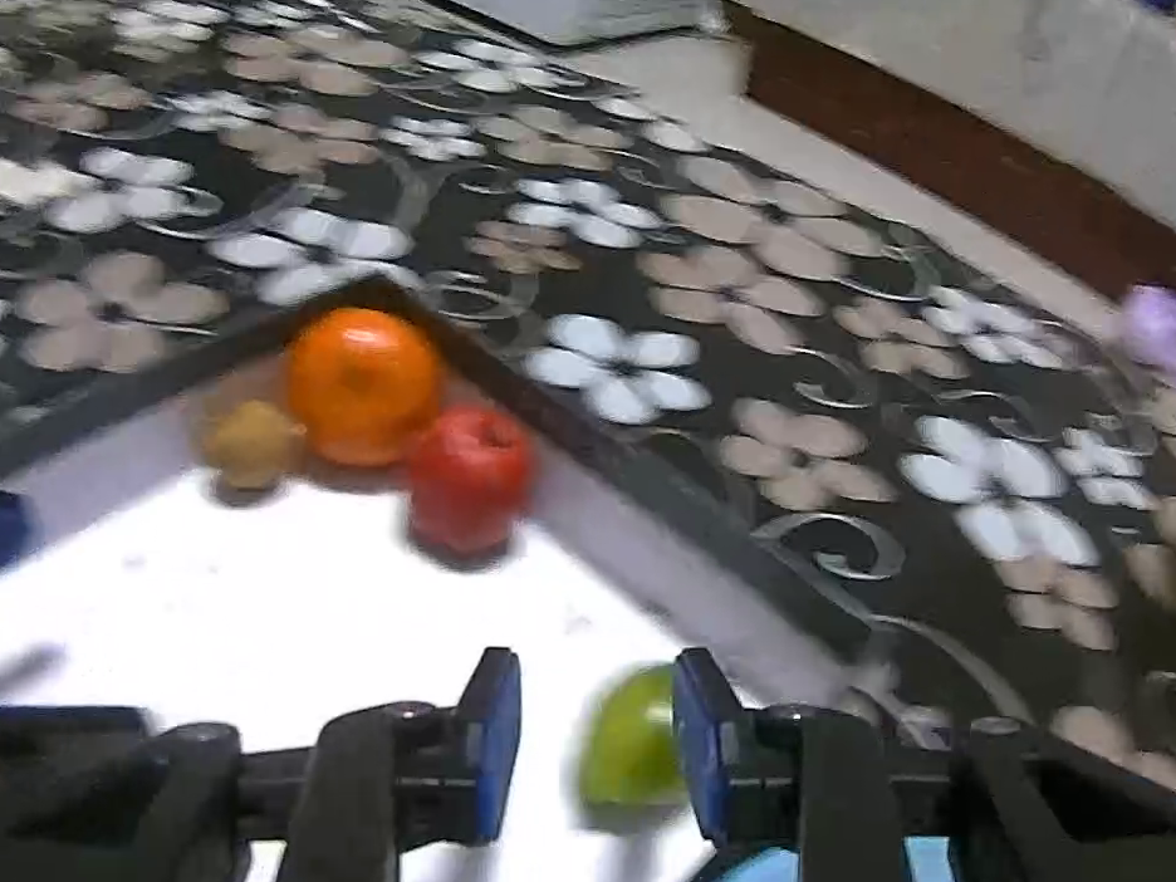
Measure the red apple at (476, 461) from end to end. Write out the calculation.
Physical size ≈ 3.9 cm
Edge pixels: (433, 547), (501, 412)
Size in the image = √((501 − 433)² + (547 − 412)²) = 151 px
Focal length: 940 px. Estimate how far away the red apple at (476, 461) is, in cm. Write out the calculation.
Depth = focal length × physical size ÷ size in the image = 940 × 3.9 ÷ 151 = 24.3 cm
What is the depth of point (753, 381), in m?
0.334
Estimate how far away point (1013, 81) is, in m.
1.439
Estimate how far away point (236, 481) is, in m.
0.239
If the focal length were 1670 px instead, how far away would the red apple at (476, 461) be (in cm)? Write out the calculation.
Depth = focal length × physical size ÷ size in the image = 1670 × 3.9 ÷ 151 = 43.1 cm
